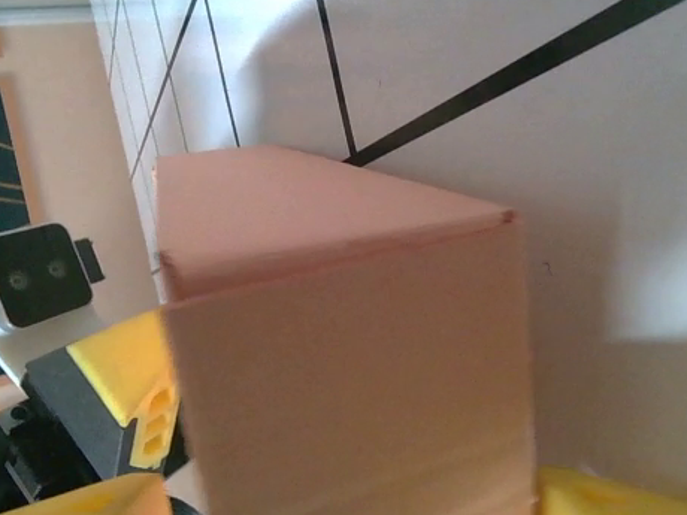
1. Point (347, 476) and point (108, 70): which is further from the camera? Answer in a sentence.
Seen from the camera, of point (347, 476) and point (108, 70) the further one is point (108, 70).
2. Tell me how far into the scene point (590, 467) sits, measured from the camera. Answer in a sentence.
Point (590, 467) sits 100 millimeters from the camera.
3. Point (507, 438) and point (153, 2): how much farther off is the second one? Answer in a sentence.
The range offset of point (153, 2) beyond point (507, 438) is 260 millimeters.
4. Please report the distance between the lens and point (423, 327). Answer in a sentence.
Point (423, 327) has a depth from the camera of 72 millimeters.
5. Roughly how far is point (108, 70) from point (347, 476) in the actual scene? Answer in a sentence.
A straight line from point (108, 70) to point (347, 476) would be 616 millimeters long.
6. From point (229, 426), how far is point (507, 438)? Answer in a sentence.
Point (229, 426) and point (507, 438) sit about 38 millimeters from each other.
